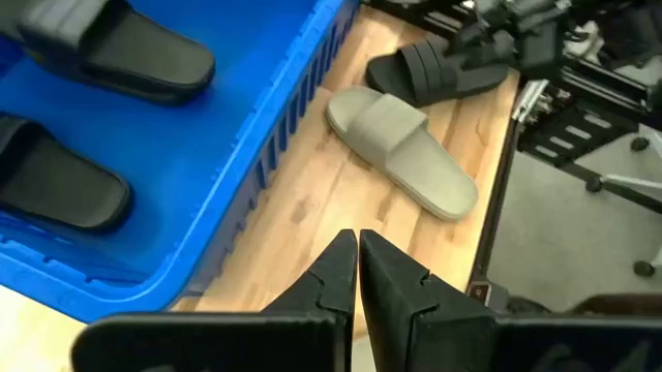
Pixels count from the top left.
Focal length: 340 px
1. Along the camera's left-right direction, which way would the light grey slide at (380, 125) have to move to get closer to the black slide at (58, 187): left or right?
left
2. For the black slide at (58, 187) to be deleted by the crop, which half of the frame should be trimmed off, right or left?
left
